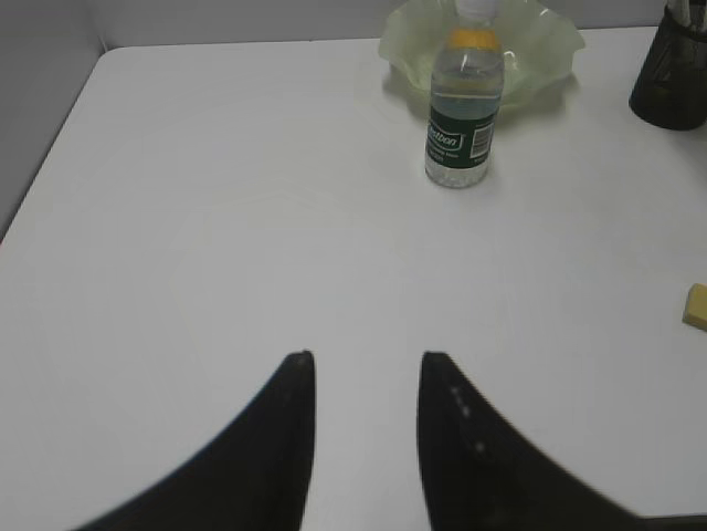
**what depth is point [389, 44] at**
59.1cm

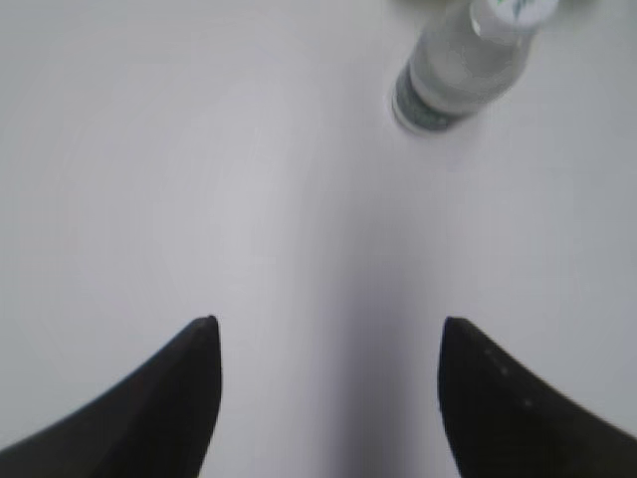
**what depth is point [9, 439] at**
35.8cm

